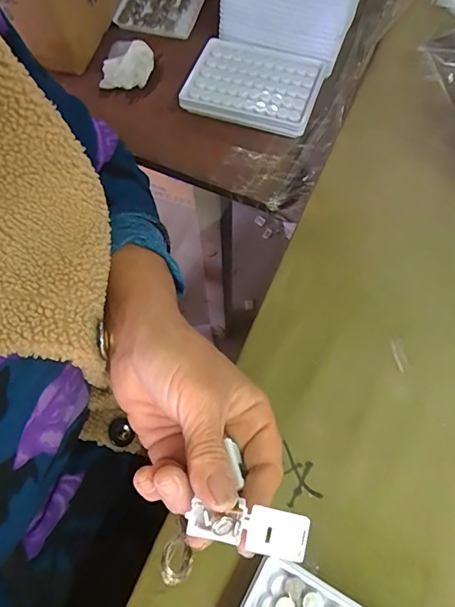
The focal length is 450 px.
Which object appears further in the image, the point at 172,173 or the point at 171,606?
the point at 172,173

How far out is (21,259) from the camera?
9.93 inches

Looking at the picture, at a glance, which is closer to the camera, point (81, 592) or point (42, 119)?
point (42, 119)

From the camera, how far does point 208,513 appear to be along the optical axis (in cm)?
21.3

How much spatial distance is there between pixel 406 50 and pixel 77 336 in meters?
0.414

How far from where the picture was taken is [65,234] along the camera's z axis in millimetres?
273

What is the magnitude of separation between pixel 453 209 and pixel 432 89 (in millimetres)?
125

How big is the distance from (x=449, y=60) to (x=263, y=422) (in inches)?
14.86

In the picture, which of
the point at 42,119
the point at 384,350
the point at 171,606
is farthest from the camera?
the point at 384,350

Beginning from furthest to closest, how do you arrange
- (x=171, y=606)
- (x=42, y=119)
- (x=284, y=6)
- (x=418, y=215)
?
(x=284, y=6) → (x=418, y=215) → (x=171, y=606) → (x=42, y=119)

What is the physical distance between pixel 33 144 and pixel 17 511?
228 millimetres

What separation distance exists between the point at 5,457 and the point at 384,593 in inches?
9.45

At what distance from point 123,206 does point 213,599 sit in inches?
10.68

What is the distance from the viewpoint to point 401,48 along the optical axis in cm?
44.0

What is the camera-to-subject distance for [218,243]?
2.226 ft

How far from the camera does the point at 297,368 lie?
0.318 m

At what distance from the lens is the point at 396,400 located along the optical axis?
31.0 cm

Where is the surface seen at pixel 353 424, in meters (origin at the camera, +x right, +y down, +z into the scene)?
(0.085, 0.082, 0.303)

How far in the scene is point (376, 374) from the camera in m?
0.317

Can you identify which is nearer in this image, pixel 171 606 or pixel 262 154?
pixel 171 606

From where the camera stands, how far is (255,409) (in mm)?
251

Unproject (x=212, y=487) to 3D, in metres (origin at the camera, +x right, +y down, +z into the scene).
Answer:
(-0.007, 0.085, 0.206)

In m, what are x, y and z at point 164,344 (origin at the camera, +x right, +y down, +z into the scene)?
(-0.034, 0.023, 0.246)
